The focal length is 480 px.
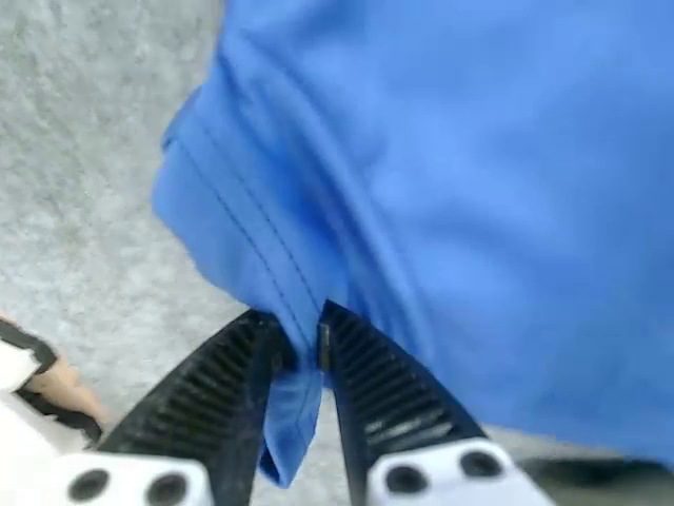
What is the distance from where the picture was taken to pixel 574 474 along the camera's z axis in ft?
0.565

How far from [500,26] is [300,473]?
0.658 feet

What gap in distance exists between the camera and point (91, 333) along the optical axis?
19.6 cm

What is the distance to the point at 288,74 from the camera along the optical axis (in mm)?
116

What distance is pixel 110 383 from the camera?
21.3cm

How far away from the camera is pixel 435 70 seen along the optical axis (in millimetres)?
112

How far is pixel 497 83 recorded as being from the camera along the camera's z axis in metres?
0.111

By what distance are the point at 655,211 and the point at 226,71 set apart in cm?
11.1

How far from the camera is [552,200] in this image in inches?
4.81

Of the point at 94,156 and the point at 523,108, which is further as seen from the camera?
the point at 94,156

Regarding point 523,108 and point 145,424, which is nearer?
point 145,424

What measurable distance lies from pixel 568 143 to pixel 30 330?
0.697ft

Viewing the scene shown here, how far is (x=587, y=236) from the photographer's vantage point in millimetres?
126

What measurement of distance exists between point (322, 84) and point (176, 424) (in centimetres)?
8.2

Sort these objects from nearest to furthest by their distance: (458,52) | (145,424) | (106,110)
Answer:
(145,424), (458,52), (106,110)

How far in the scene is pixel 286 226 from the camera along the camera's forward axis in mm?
124

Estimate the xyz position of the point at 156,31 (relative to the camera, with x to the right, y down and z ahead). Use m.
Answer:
(-0.045, -0.056, 0.125)

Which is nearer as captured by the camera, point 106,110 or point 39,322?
point 106,110

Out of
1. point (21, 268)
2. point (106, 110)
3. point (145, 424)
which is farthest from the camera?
point (21, 268)

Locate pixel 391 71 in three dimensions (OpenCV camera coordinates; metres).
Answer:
(0.014, -0.042, 0.114)

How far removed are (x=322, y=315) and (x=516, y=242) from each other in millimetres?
55

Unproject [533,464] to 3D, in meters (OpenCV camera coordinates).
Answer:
(0.078, 0.083, 0.185)

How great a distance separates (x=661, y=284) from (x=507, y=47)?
76 millimetres
